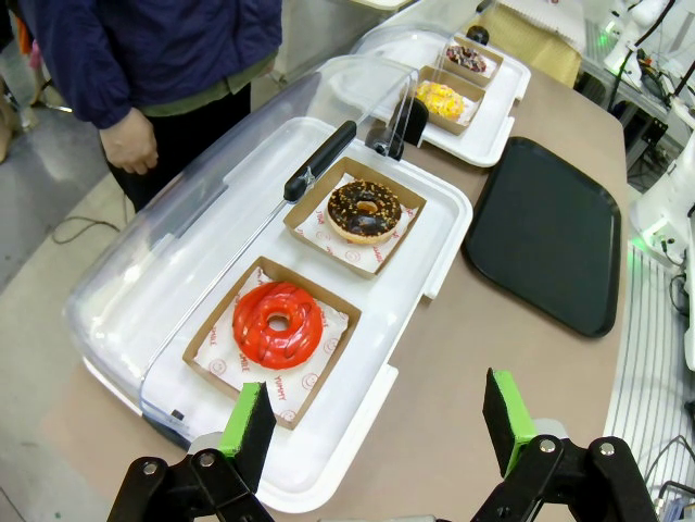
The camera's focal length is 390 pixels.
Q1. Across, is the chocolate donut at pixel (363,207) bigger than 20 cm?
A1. No

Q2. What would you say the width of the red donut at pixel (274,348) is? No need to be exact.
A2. 9 cm

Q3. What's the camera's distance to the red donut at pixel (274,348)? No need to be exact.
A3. 37 cm

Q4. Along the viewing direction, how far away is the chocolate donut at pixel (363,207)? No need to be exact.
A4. 49 cm

